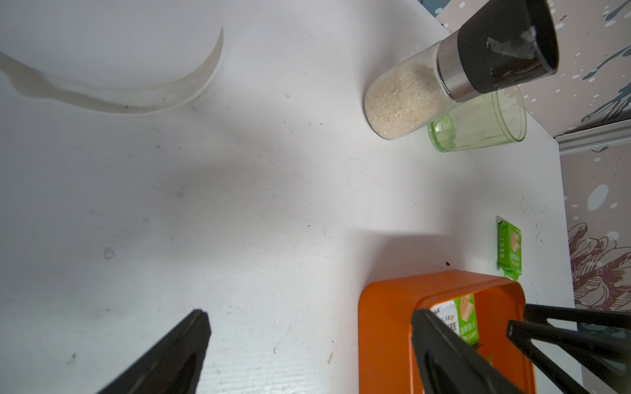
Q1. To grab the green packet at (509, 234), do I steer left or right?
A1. Right

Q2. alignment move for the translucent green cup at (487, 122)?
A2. Right by 181 millimetres, up by 46 millimetres

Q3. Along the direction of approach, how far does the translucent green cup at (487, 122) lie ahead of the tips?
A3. 171 millimetres

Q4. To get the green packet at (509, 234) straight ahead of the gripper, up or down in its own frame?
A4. Down

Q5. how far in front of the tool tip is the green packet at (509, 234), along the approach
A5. 215 millimetres

